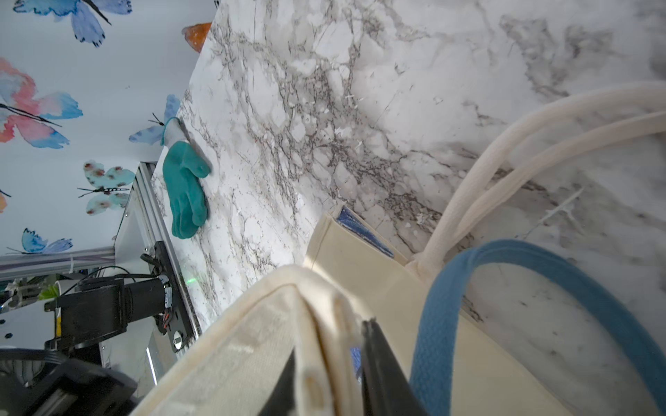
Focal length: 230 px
### Say whether the arm needs to shift left or right to align with the green glove at column 186, row 191.
Left.

### Along the approach direction, how far is the green glove at column 186, row 191 past the fingertips? (Unit: centimetres) Round it. Spell it out.
Thirty-one centimetres.

